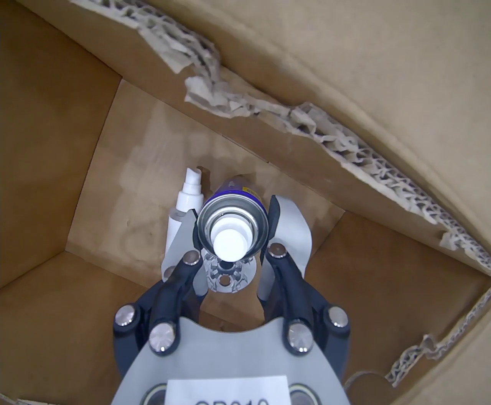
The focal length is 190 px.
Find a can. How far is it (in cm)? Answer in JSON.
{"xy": [232, 218], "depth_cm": 9.8}
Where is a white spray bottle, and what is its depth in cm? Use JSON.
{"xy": [190, 197], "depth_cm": 18.8}
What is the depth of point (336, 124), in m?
0.06
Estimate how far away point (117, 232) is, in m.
0.23
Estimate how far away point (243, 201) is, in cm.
10.7
